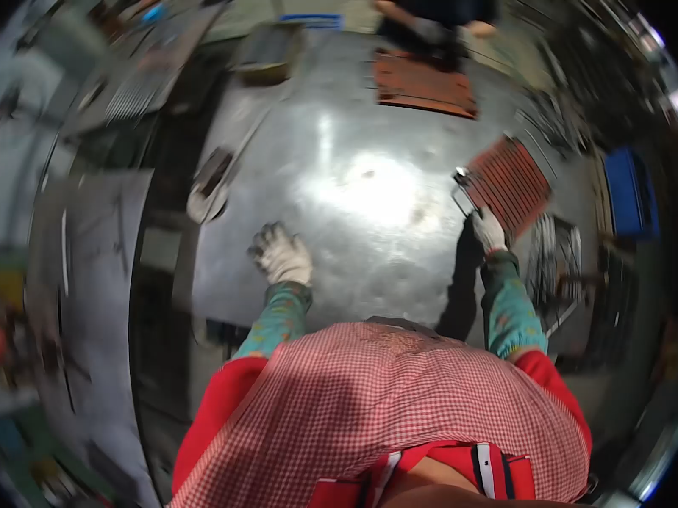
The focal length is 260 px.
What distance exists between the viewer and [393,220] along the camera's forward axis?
600 millimetres

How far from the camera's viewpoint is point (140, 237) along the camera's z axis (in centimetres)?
47.2

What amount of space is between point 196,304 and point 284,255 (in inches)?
11.79

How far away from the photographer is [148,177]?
472mm

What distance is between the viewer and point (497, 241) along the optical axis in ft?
1.529

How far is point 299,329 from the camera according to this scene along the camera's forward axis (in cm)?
40.9

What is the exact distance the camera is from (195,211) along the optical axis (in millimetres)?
598

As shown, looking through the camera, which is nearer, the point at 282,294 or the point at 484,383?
the point at 484,383

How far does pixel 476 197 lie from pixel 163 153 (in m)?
1.877

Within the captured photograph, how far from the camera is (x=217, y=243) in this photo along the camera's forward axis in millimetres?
593

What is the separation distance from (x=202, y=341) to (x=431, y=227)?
4.253ft

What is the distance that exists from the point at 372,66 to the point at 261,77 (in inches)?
13.33

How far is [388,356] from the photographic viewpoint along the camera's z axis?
0.826ft

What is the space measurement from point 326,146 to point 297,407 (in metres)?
0.582

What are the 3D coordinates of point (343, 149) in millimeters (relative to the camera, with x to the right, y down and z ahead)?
(12, -259, 612)

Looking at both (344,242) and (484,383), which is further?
(344,242)

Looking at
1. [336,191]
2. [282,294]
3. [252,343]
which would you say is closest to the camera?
[252,343]

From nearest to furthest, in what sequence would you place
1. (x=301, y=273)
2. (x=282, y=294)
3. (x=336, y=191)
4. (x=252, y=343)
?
(x=252, y=343) → (x=282, y=294) → (x=301, y=273) → (x=336, y=191)

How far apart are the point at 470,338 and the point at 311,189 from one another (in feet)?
1.792

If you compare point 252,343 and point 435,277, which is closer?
point 252,343

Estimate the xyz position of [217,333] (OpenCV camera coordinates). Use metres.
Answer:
(-0.649, 0.429, 1.244)

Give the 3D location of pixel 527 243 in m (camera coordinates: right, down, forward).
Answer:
(0.529, -0.032, 0.593)

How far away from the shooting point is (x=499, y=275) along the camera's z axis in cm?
41.3
